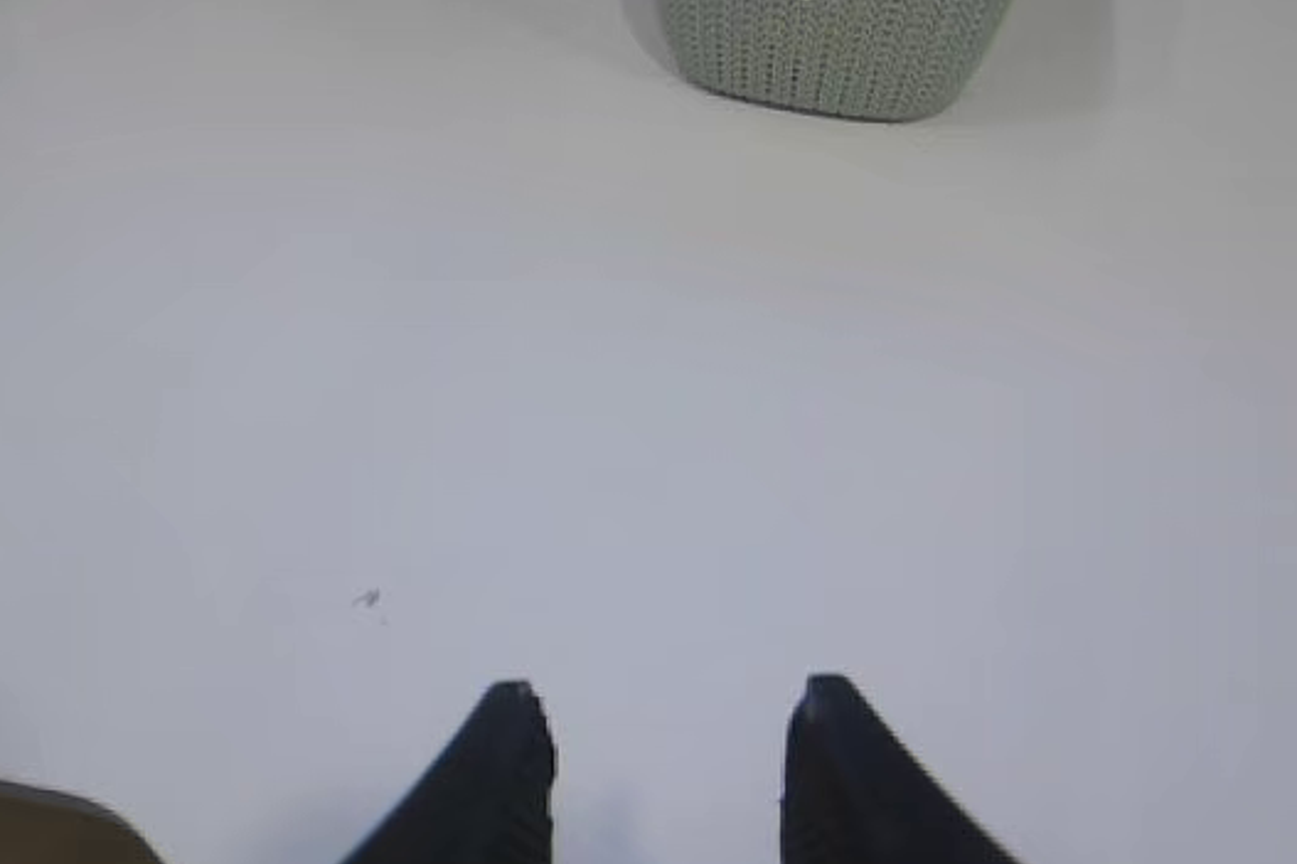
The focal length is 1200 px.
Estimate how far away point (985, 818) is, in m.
0.336
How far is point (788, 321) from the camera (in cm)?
43.4
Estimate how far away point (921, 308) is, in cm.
44.0
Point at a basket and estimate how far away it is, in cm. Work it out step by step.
Location: (783, 25)
Endpoints: (663, 18), (1000, 18)
Apparent span = 1000 - 663 = 337 px
Physical span: about 12.9 cm
Distance = focal length * physical span / apparent span = 1200 * 12.9 / 337 = 45.9 cm
